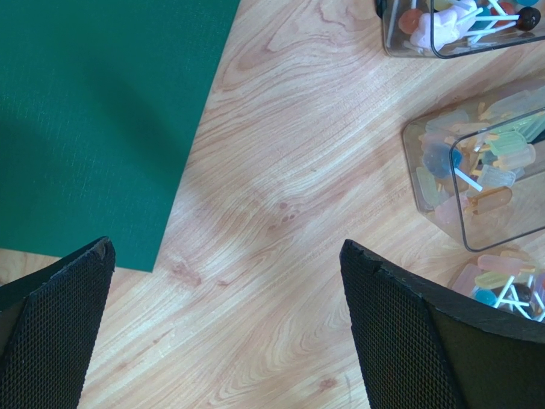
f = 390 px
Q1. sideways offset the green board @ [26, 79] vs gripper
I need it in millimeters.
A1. Approximately 119 millimeters left.

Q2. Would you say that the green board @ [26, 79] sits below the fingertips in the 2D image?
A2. No.

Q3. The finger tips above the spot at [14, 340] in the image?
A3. Yes.

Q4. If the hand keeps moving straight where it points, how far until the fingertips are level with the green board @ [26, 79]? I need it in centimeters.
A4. About 11.6 centimeters along the axis.

